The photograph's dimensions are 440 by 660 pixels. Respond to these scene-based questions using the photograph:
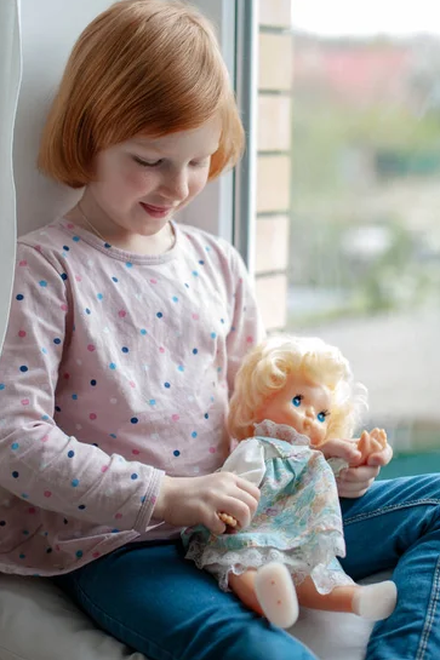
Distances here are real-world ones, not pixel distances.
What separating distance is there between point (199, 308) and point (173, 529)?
11.8 inches

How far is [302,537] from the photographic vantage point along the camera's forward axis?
3.62 feet

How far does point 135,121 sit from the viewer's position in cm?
113

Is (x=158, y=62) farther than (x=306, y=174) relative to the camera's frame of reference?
No

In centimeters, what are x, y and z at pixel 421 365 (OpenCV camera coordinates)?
(33, 6, 153)

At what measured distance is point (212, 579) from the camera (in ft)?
3.62

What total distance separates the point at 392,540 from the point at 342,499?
94 millimetres

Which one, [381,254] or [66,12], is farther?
[381,254]

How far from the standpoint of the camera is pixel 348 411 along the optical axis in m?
1.26

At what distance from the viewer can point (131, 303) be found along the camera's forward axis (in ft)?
3.99

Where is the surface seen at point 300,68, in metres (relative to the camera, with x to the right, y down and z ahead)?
(0.13, -0.43, 1.51)

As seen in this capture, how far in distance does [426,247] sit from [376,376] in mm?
242

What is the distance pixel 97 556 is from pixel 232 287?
45cm

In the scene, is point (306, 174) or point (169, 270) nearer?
point (169, 270)

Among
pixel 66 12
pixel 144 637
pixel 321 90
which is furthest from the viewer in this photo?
pixel 321 90

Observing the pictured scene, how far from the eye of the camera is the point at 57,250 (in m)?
1.18

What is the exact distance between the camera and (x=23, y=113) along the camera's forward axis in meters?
1.25

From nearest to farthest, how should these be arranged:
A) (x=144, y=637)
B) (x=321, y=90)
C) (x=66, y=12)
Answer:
1. (x=144, y=637)
2. (x=66, y=12)
3. (x=321, y=90)

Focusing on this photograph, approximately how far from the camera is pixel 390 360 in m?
1.55

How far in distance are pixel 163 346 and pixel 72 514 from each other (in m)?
0.26

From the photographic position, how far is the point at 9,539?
3.89 ft

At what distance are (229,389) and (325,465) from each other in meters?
0.26

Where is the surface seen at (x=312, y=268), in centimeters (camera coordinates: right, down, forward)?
(16, -10, 158)
